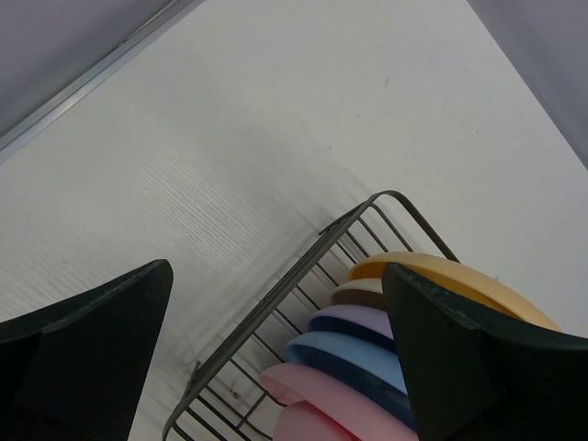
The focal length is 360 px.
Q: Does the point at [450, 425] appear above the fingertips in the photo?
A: no
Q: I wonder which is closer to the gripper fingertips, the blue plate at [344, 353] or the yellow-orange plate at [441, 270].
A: blue plate
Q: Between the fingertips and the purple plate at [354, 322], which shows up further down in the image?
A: the purple plate at [354, 322]
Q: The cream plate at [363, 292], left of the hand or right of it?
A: right
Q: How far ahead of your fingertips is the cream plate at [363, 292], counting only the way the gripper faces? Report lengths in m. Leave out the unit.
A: 0.047
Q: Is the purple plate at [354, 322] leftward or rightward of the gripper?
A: right
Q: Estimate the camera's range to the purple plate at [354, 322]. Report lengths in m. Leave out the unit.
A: 0.241
